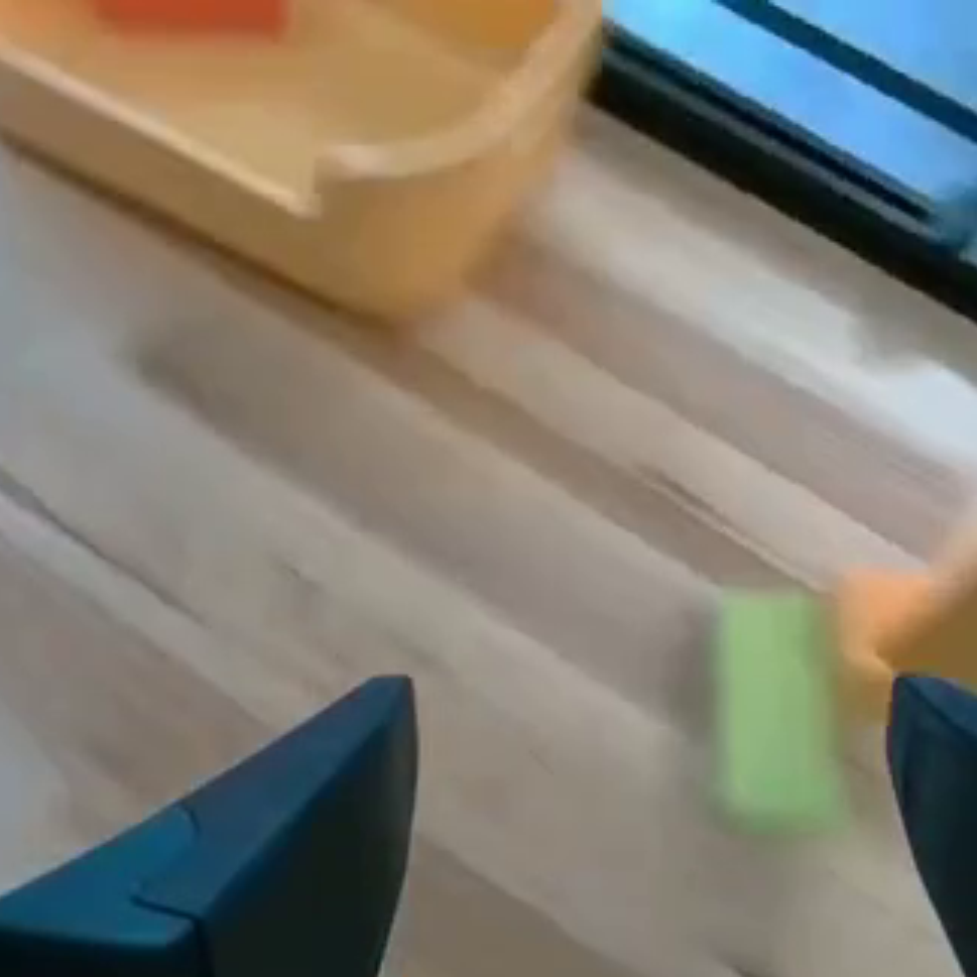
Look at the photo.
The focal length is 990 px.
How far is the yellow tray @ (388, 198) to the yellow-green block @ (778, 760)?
6.9 in
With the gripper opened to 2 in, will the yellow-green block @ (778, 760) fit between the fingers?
yes
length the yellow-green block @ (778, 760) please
2.5 in
